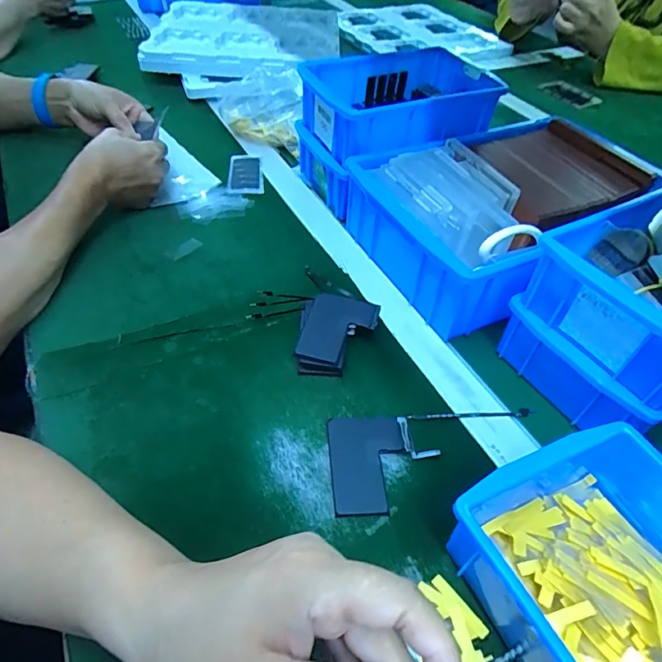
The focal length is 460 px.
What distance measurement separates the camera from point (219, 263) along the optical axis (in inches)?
18.78

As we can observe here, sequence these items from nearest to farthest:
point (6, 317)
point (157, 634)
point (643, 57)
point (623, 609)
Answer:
point (157, 634), point (623, 609), point (6, 317), point (643, 57)

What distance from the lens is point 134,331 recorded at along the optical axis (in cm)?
40.3

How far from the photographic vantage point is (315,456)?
1.095 ft

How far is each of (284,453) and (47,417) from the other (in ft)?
0.604

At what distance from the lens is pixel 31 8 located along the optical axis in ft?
2.920

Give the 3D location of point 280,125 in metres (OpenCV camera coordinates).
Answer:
(-0.069, -0.272, 0.635)

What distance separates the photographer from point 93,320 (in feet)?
1.343

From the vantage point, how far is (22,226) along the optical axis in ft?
1.330

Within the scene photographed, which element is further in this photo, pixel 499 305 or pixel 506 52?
pixel 506 52

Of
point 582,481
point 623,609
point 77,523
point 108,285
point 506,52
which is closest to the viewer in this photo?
point 77,523

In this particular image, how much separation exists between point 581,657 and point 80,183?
54.1 cm

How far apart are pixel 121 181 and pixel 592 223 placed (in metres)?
0.439

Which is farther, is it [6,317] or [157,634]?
[6,317]

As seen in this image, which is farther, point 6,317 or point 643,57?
point 643,57

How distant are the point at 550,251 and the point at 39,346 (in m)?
0.410

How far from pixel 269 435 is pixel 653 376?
259 mm

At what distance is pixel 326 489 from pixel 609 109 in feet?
2.802

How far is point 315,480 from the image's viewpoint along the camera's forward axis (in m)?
0.321

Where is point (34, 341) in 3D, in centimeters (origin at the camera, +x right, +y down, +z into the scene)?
(-25.6, 1.0, 38.6)

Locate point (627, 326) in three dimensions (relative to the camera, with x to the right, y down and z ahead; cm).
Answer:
(19.0, -0.2, 30.6)

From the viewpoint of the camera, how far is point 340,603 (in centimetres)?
15.5

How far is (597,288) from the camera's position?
1.028 feet
